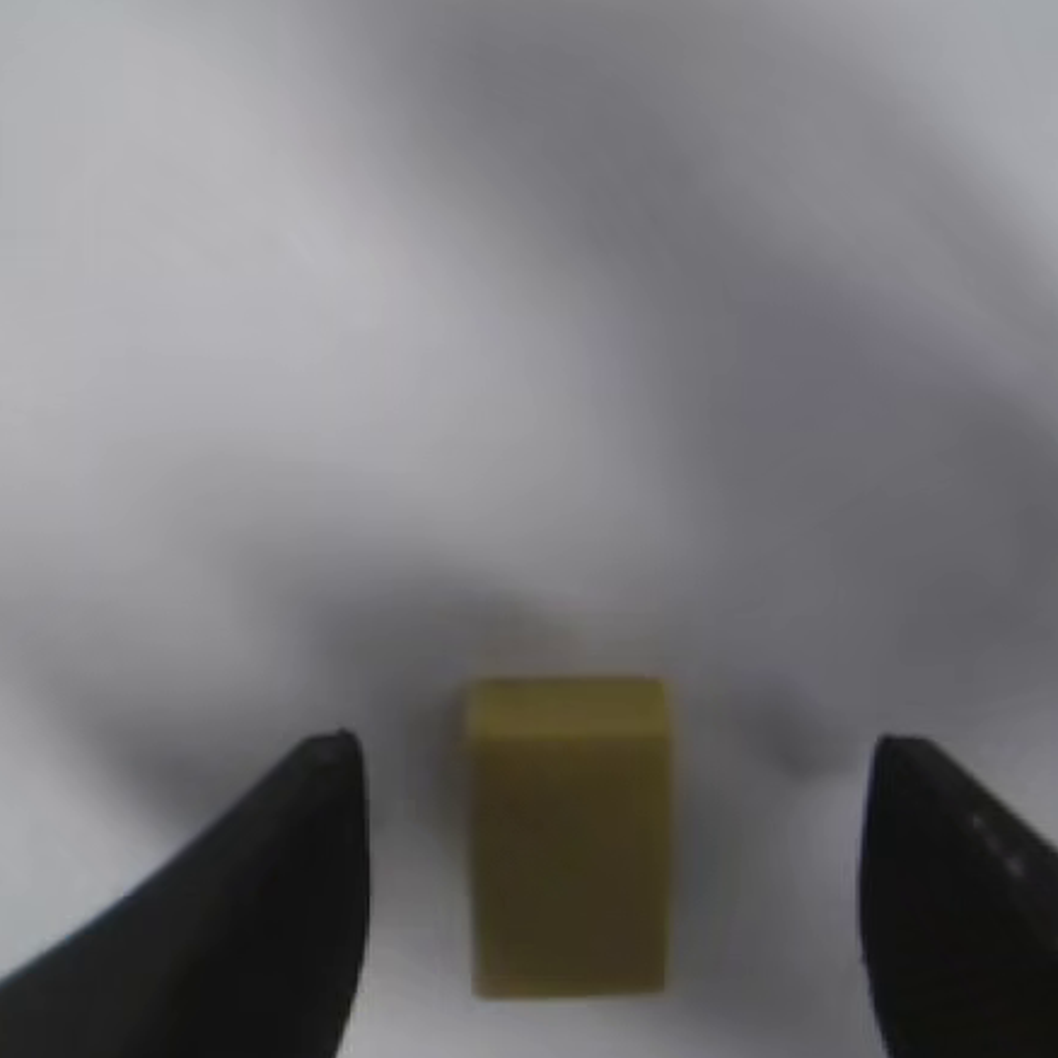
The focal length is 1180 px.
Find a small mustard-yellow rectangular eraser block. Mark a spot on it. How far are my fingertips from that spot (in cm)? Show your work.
Where the fingertips would meet: pixel (609, 818), depth ≈ 12.0 cm
Small mustard-yellow rectangular eraser block: pixel (568, 870), depth ≈ 12.5 cm
Forward = object depth - fingertip depth = 12.5 - 12.0 = 0.5 cm
Right of the fingertips ≈ -0.4 cm
Down from the fingertips ≈ 0.6 cm
Distance = √(forward² + right² + down²) = √(0.5² + (-0.4)² + 0.6²) = 0.9 cm
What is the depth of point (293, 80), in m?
0.111
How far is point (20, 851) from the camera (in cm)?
13.3
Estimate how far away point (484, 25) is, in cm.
11.0
